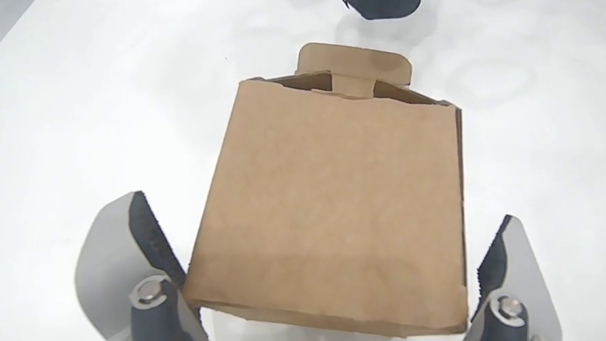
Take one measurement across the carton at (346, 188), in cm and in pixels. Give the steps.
Actual size ≈ 8.1 cm
Opposite edges: (214, 173), (462, 202)
Apparent size = √((462 − 214)² + (202 − 173)²) = 250 px
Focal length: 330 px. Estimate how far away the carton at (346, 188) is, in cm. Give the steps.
Depth = focal length × actual size / apparent size = 330 × 8.1 / 250 = 10.7 cm
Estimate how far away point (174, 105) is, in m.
0.213
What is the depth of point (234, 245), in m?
0.095
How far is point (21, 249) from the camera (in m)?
0.171
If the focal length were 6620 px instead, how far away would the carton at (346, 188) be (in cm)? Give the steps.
Depth = focal length × actual size / apparent size = 6620 × 8.1 / 250 = 214.5 cm
